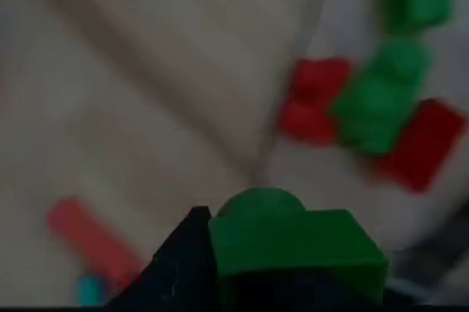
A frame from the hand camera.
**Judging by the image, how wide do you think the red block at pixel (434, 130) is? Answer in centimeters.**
About 3.5 cm

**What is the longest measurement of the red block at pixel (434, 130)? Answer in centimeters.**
About 6.3 cm

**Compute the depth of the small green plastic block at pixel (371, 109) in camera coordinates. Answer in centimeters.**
About 25.3 cm

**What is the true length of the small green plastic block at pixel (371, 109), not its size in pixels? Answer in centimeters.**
About 8.3 cm

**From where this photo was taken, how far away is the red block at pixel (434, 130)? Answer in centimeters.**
About 27.4 cm

